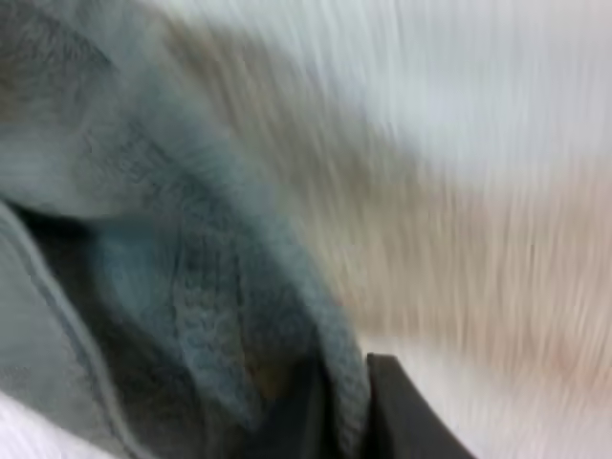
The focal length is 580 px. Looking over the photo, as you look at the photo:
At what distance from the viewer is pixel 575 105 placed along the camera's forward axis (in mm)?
146

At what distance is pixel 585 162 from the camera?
0.150 meters

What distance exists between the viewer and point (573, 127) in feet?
0.485
